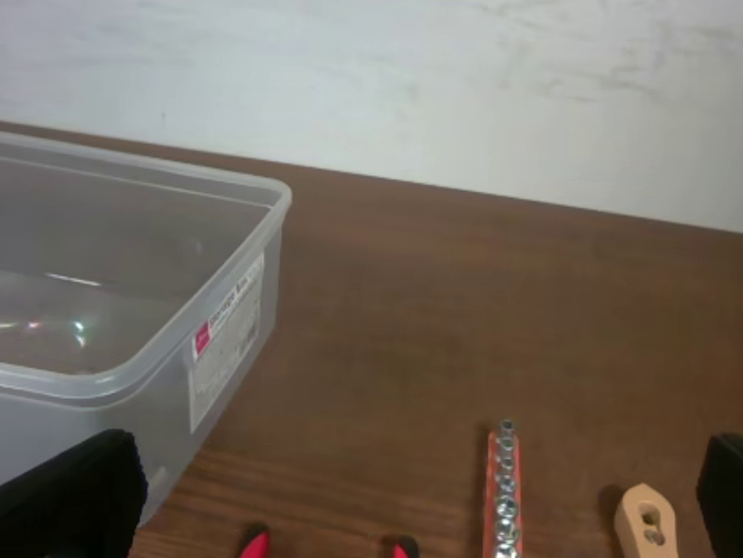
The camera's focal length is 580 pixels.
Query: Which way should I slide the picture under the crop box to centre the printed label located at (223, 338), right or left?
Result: Right.
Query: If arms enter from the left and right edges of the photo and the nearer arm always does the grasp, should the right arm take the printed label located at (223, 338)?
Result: No.
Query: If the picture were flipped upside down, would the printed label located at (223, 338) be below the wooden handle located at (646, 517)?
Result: Yes.
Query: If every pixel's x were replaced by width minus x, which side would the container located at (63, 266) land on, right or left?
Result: Right.
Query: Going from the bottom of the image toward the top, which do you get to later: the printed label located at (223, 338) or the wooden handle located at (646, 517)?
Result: The printed label.
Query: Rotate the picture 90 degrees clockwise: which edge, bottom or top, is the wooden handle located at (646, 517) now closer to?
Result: Bottom.
